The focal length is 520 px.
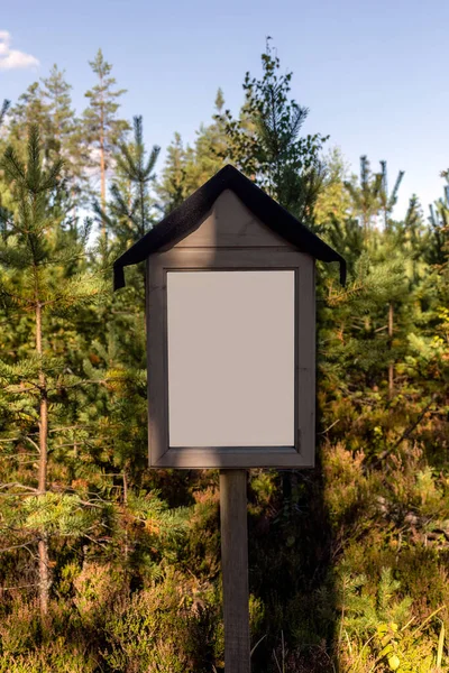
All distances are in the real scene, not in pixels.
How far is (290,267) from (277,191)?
3764 millimetres

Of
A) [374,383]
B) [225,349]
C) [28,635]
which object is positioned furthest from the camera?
[374,383]

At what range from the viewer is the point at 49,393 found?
4492 mm

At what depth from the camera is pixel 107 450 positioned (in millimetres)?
4777

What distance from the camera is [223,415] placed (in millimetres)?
2051

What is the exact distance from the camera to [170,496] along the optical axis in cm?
592

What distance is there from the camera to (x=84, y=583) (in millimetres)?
4367

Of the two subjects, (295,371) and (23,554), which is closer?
(295,371)

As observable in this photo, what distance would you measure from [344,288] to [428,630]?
2.88m

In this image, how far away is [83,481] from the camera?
4.90 m

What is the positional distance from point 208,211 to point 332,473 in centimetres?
485

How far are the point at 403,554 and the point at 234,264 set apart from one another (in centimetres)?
392

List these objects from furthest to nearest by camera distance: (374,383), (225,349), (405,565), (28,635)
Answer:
(374,383), (405,565), (28,635), (225,349)

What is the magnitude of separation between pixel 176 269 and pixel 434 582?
3733 mm

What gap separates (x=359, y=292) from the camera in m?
5.09

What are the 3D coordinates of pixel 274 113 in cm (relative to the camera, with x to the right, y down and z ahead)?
(55, -243, 573)

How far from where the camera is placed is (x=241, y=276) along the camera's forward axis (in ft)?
6.74

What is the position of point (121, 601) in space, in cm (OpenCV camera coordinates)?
(-80, 207, 410)

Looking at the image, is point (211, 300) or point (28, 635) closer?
point (211, 300)

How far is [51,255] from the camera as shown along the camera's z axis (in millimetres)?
4164

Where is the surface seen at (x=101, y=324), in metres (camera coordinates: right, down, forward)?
(-1.80, -0.17, 7.68)

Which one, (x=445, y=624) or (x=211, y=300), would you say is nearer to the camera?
(x=211, y=300)

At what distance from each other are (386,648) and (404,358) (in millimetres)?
6084
